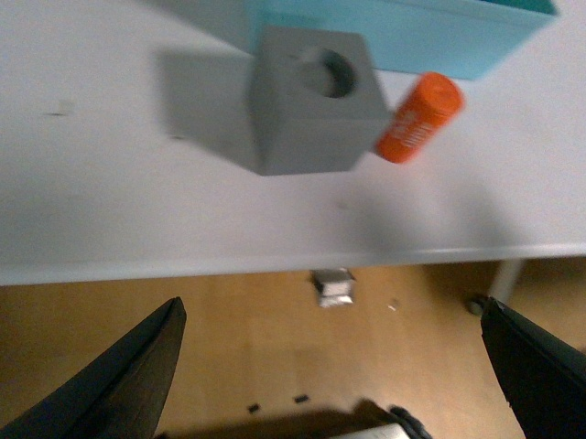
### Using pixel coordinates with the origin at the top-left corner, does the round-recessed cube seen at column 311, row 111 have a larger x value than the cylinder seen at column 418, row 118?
no

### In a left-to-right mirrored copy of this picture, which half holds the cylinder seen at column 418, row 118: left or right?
left

